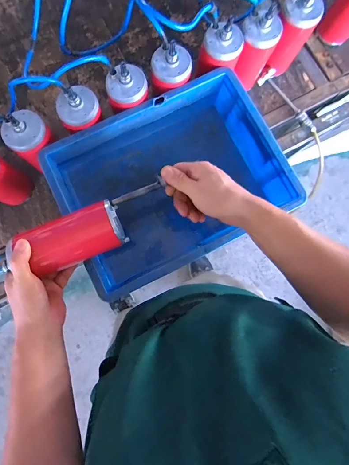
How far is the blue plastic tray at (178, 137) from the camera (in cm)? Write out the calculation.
Opposite edges: (61, 213), (258, 111)
Actual size: about 44.9 cm
Size in pixels = sqrt((258 - 61)^2 + (213 - 111)^2) = 222 px
Focal length: about 290 px
Distance = focal length * actual size / size in pixels = 290 * 44.9 / 222 = 58.7 cm
